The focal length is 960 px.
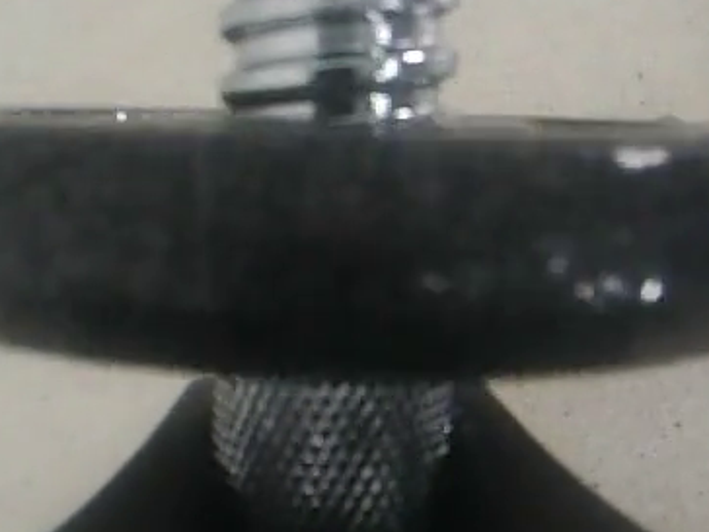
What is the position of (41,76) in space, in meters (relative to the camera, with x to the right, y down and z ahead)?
(-0.088, -0.053, 0.266)

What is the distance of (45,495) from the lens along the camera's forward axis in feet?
0.737

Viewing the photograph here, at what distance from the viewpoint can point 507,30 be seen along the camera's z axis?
249 millimetres

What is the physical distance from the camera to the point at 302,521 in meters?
0.091

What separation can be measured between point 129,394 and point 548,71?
13.1 cm

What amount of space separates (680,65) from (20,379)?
180 millimetres

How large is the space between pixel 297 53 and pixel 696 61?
17.4 cm

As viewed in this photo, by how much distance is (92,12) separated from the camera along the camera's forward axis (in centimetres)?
27.1

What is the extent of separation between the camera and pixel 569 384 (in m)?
0.216

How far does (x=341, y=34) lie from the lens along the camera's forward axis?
9.0 centimetres

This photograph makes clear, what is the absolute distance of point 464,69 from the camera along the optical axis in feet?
0.811

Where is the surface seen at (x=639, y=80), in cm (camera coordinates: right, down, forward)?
(7.0, -4.6, 23.8)

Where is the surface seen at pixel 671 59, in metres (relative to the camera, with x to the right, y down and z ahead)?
(0.078, -0.051, 0.239)

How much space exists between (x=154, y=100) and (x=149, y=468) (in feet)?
0.590

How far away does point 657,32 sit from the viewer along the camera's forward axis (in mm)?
242

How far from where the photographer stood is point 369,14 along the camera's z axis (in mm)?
90
